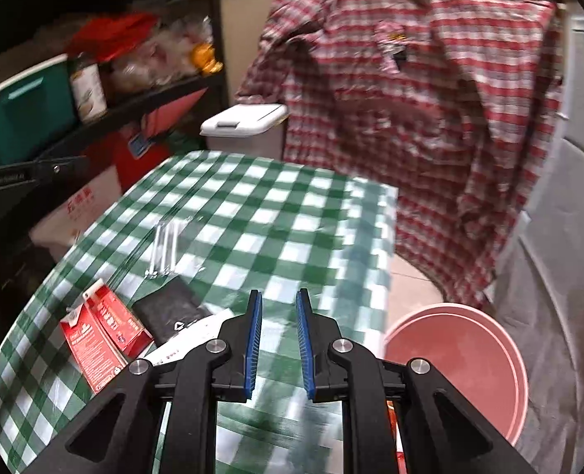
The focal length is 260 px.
* **depth reading for point (274,279):** 283 millimeters
* **the white paper slip at (183,342) range from camera:** 215 millimeters
* **farther-by the green-checked table at (278,197) vs the dark packet at (170,304):** 150 millimeters
* **nearer to lens (the pink basin at (456,362) / the red carton at (100,329)):** the red carton
